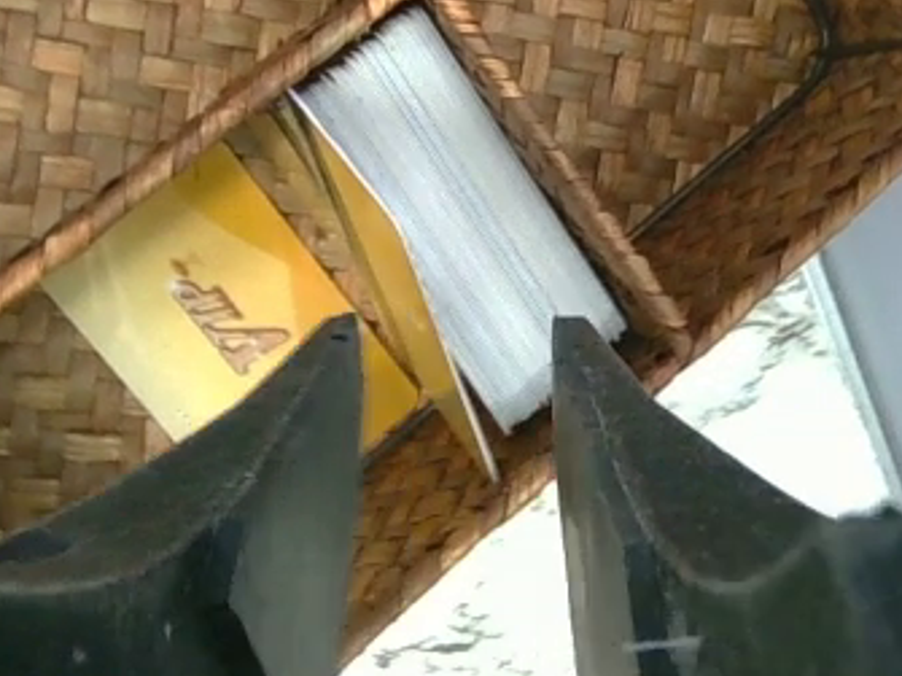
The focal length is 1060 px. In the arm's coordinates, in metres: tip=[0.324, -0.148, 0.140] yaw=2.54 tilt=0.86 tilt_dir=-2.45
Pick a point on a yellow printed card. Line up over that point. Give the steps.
Yellow printed card: at (203, 289)
Going straight down, the gripper lands at: (345, 261)
Offset right in the image ≈ -0.033 m
Offset up in the image ≈ -0.007 m
Image right, in the arm's axes = (cos(yaw), sin(yaw)) = (cos(2.54), sin(2.54)) = (-0.824, 0.566)
Image up, in the arm's axes = (-sin(yaw), cos(yaw)) = (-0.566, -0.824)
Move = offset right * image right + offset up * image up = -0.033 * (-0.824, 0.566) + (-0.007) * (-0.566, -0.824) = (0.031, -0.013) m
New position = tip + move = (0.324, -0.148) + (0.031, -0.013) = (0.355, -0.161) m
Length of the move = sqrt(0.031^2 + (-0.013)^2) = 0.034 m
Already lined up (within 0.02 m)? 0.034 >= 0.02, so no
